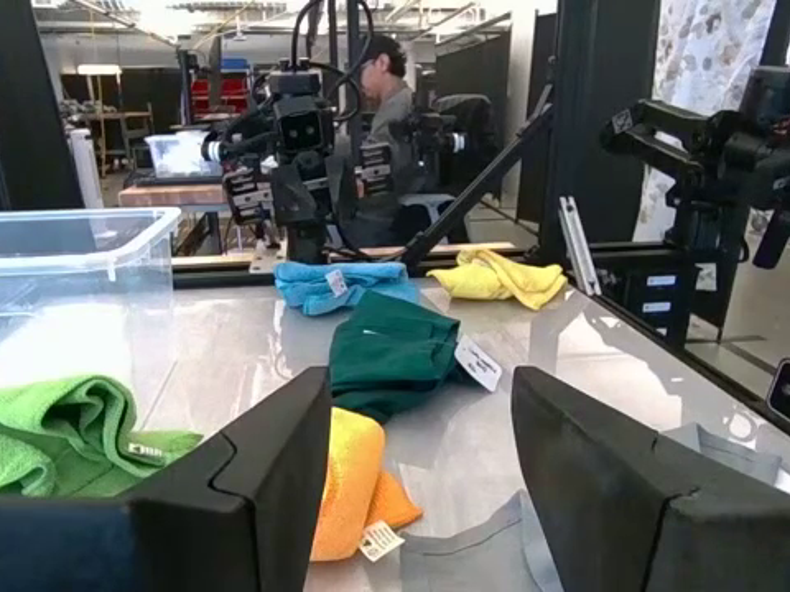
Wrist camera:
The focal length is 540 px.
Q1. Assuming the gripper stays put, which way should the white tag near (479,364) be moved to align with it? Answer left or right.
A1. left

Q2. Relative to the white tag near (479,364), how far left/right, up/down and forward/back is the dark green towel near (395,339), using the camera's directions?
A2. left: 7.6 cm, then up: 2.2 cm, then forward: 0.4 cm

